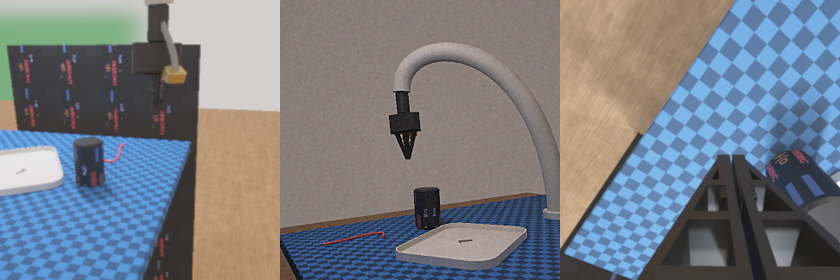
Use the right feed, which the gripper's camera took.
the can @ (814,192) or point (595,164) in front: The can @ (814,192).
nearer item, point (682,60) vs point (581,203): Point (682,60).
depth margin point (616,236) over point (696,91): 11 cm.
